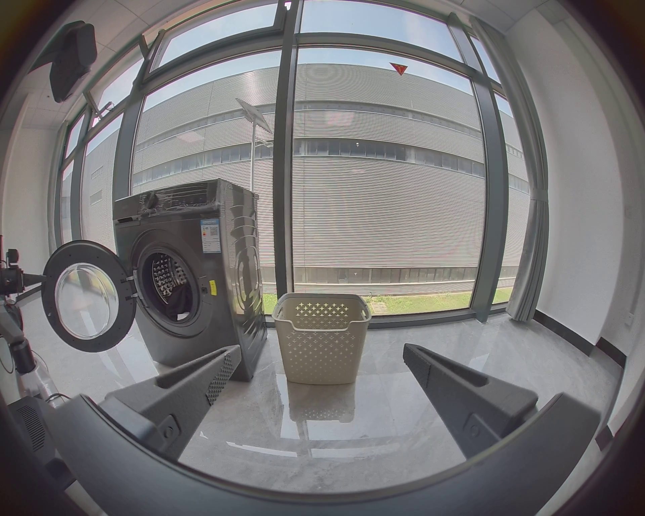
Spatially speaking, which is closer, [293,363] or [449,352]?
[293,363]

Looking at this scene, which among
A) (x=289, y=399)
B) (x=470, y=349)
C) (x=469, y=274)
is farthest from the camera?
(x=469, y=274)

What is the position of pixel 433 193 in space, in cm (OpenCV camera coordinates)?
(71.6, -40.6, 95.8)

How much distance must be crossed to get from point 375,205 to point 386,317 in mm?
754

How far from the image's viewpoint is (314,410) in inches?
21.55

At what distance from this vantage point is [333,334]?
599 millimetres

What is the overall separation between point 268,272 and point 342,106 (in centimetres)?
110.6

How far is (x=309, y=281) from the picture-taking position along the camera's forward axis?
1.07 metres

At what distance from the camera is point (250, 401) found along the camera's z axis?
22.10 inches

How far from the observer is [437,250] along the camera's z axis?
103.6 centimetres

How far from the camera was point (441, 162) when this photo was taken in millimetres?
911

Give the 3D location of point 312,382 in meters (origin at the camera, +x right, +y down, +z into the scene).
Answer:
(-0.037, 0.541, 0.661)

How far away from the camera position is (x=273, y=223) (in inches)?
35.46

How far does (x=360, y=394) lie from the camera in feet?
2.02

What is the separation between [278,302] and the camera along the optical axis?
0.74m

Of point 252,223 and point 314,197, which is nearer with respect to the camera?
point 252,223

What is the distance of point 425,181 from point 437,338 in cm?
99.9

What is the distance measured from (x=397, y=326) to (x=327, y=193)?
97.8 cm

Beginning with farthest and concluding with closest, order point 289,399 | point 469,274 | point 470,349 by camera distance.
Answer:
point 469,274, point 470,349, point 289,399

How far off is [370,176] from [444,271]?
828 mm

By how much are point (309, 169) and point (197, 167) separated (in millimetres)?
791

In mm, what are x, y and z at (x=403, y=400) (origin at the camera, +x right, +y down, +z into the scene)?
(344, 593, 559)

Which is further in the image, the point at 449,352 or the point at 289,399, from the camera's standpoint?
the point at 449,352
